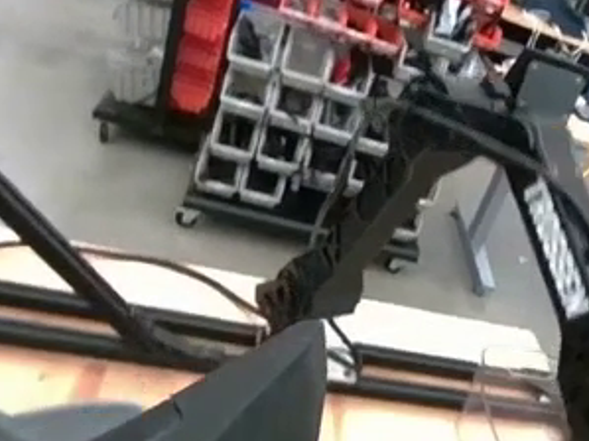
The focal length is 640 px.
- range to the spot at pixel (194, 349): 28.1 in.
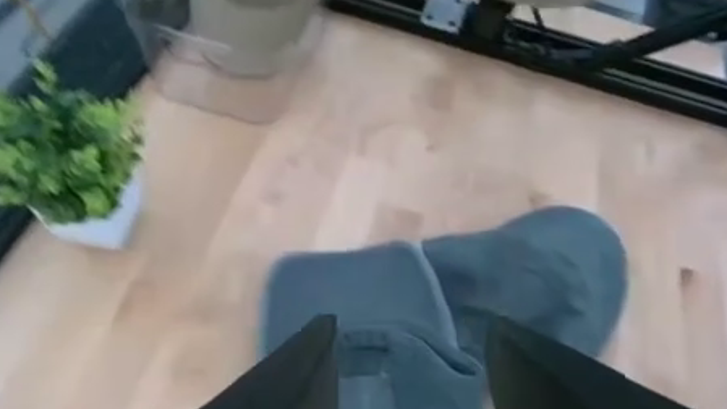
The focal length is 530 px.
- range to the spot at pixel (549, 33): 28.9 in.
